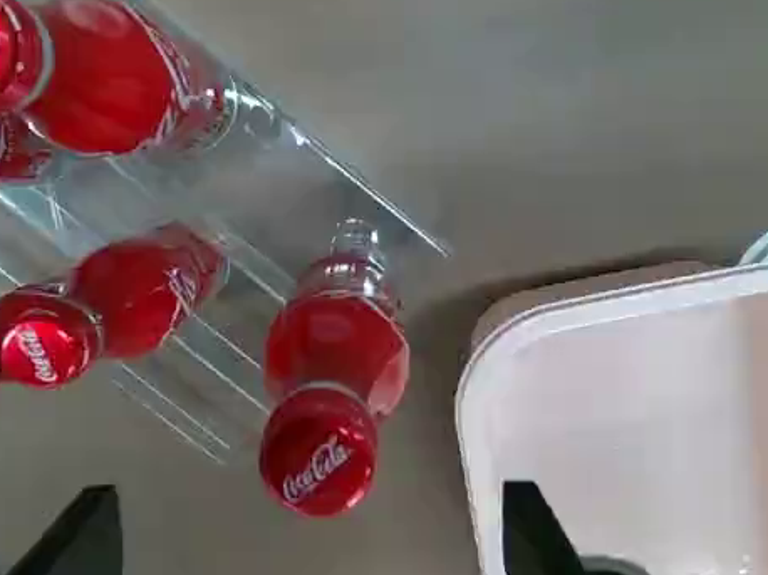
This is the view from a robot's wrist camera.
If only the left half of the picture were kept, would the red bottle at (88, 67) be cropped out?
No.
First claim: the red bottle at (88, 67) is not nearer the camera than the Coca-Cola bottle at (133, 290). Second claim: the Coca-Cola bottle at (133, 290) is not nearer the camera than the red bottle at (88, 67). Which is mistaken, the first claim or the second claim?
The first claim.
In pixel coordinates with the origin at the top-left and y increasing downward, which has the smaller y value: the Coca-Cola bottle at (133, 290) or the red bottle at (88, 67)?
The red bottle.
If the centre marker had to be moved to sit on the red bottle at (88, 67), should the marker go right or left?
Left.
